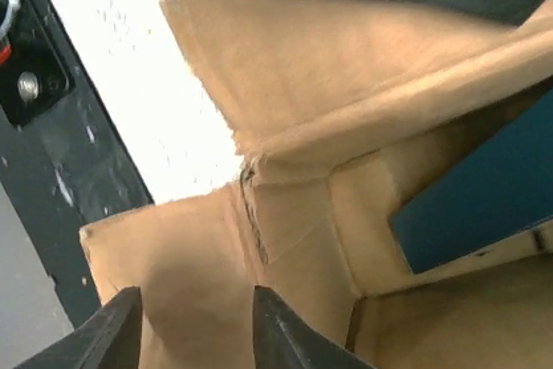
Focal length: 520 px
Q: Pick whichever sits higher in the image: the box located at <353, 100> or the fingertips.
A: In the image, the box located at <353, 100> appears higher than the fingertips.
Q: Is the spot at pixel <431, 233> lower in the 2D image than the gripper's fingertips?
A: No.
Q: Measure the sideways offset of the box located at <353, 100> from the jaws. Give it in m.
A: Best guess: 0.043 meters to the right.
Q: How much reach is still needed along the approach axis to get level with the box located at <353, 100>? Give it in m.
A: Looks like 0.040 meters.
